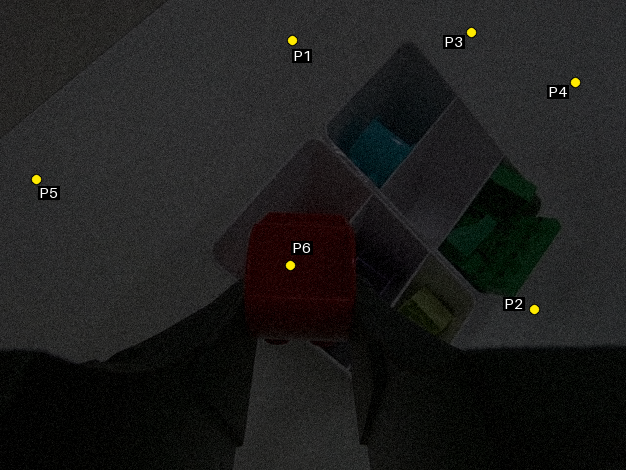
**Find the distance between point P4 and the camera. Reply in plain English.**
From where the picture was taken, point P4 is about 406 mm away.

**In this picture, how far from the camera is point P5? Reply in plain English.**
Looking through the camera, point P5 is about 358 mm away.

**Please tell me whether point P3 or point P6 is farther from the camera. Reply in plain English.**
Checking point P3 against point P6, the farther from the camera turns out to be point P3.

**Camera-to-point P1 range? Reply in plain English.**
The distance from the camera to point P1 is 417 mm.

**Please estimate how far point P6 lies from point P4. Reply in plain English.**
Measured in 3D, the distance from point P6 to point P4 is 441 mm.

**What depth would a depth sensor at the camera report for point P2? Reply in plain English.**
From where the picture was taken, point P2 is about 329 mm away.

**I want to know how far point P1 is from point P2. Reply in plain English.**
The straight-line distance between point P1 and point P2 is 363 mm.

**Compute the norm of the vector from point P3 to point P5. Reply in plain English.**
The distance from point P3 to point P5 is 478 mm.

